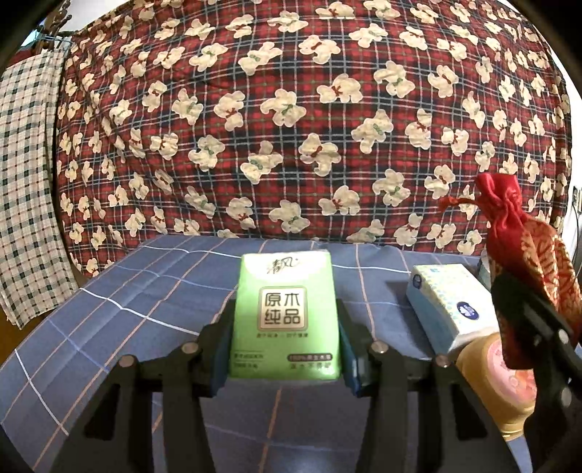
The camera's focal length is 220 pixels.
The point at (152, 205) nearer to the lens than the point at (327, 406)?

no

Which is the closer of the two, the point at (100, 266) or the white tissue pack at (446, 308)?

Going with the white tissue pack at (446, 308).

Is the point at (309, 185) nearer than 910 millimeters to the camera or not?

yes

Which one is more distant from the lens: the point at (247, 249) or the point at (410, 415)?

Farther: the point at (247, 249)

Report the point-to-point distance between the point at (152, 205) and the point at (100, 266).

Somewhere around 344 millimeters.

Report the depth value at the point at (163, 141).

I'd estimate 371 millimeters.

